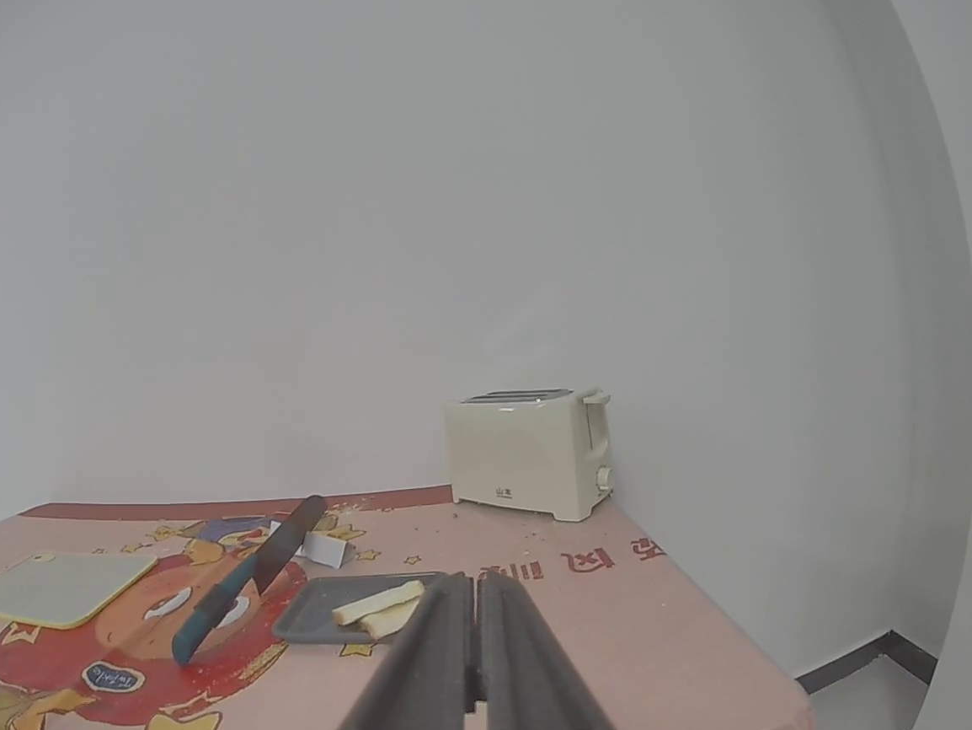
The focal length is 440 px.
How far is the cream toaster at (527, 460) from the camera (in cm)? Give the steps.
Physical span ≈ 16.4 cm
Edges: (526, 390), (529, 509)
Span in the image = √((529 − 526)² + (509 − 390)²) = 119 px
Distance = focal length × physical span / span in the image = 440 × 16.4 / 119 = 60.6 cm
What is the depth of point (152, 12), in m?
0.733
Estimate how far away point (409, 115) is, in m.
0.755
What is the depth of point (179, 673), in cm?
27.1
